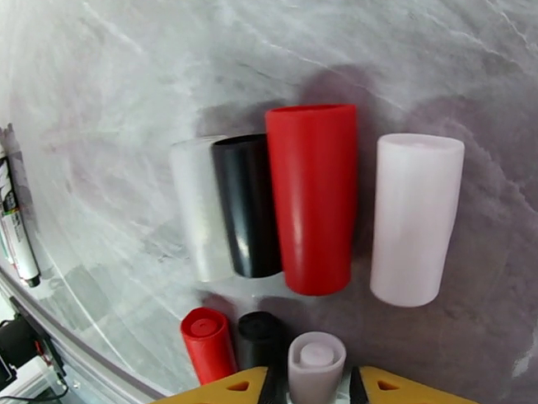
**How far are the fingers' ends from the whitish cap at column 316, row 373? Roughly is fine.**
1 centimetre.

